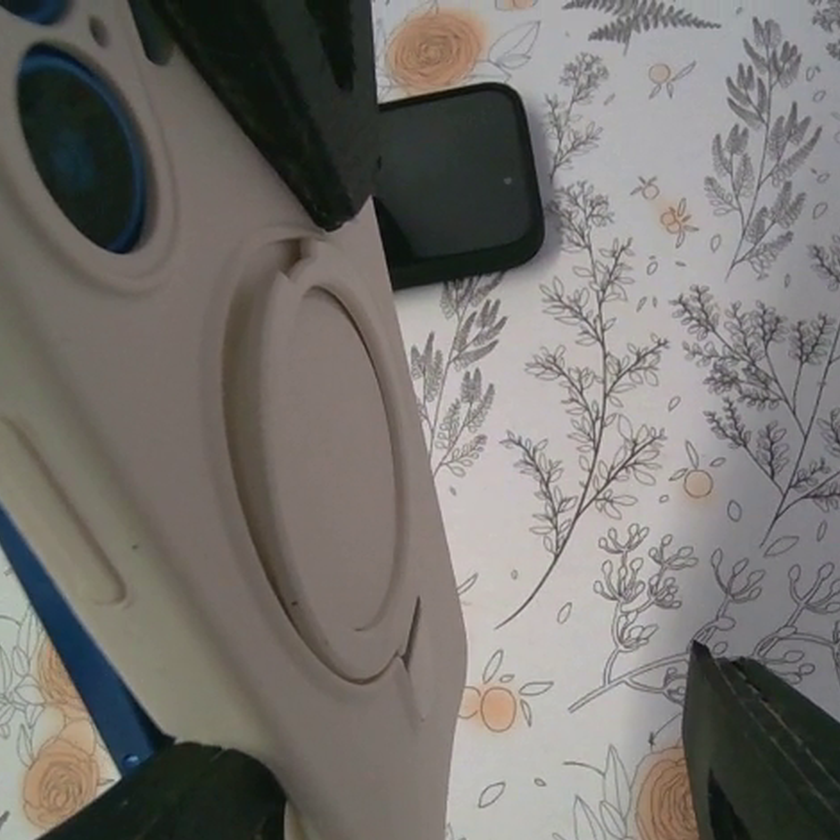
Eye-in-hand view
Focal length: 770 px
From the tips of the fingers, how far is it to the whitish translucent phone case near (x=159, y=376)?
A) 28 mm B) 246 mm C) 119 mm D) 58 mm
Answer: D
